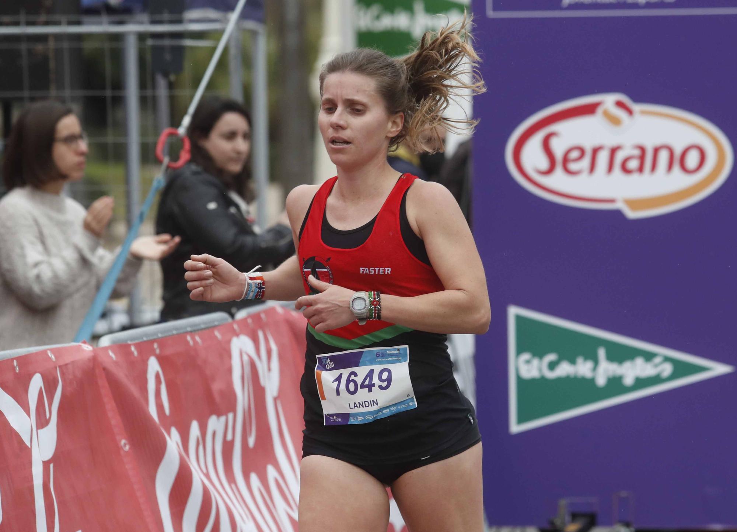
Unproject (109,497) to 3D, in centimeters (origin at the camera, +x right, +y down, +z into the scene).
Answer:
(-80, 72, 643)

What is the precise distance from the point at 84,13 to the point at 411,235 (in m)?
8.68

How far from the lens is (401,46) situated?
20.0 metres

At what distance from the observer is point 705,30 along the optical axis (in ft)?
31.0

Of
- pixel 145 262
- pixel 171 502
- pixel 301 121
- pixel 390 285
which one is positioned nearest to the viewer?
pixel 390 285

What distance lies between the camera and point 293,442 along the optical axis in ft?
31.1

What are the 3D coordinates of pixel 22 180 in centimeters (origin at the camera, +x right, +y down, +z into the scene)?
(-168, -41, 1012)

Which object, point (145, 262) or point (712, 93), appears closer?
point (712, 93)

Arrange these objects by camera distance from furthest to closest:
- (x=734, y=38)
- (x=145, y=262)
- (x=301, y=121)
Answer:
(x=301, y=121)
(x=145, y=262)
(x=734, y=38)

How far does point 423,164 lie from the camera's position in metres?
15.8

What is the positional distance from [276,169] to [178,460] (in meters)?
38.6

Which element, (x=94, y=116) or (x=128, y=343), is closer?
(x=128, y=343)

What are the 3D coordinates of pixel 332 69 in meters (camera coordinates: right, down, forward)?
(-0.11, -0.57, 6.11)

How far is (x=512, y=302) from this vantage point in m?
9.71

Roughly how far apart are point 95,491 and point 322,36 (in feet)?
158

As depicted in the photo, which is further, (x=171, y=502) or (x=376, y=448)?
(x=171, y=502)

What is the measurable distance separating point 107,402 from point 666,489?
382cm

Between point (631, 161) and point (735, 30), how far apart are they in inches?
29.6

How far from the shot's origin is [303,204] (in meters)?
6.40

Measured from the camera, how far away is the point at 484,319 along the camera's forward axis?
5809 mm

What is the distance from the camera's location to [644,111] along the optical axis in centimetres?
946

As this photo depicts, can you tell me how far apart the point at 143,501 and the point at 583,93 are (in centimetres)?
369

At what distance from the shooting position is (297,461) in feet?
31.0
